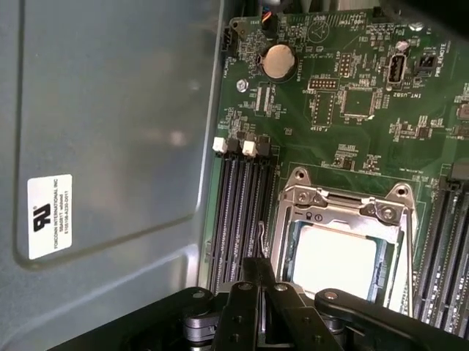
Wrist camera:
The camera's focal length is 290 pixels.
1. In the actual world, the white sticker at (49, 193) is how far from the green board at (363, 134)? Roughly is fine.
around 15 cm
